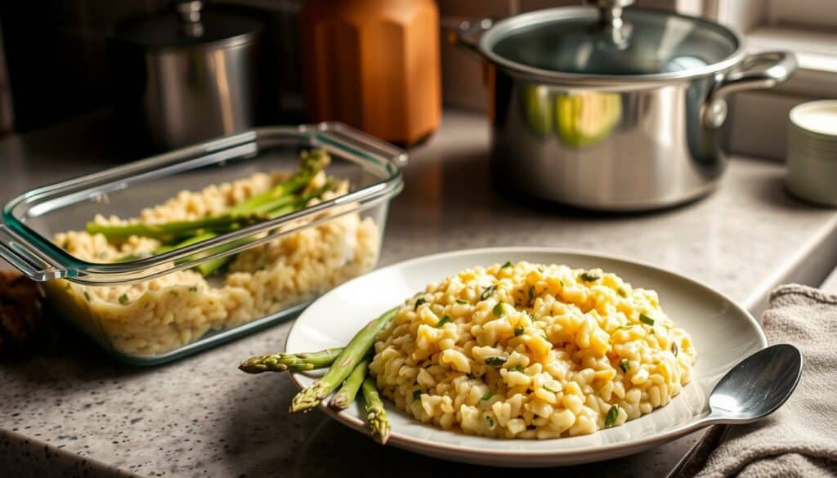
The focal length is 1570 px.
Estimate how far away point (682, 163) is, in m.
1.180
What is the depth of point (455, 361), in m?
0.884
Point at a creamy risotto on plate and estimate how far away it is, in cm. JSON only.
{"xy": [532, 352], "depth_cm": 88.2}
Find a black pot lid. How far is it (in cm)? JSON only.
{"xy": [609, 46], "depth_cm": 119.1}
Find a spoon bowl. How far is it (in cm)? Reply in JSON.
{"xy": [756, 385], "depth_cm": 89.8}
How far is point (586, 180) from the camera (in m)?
1.178
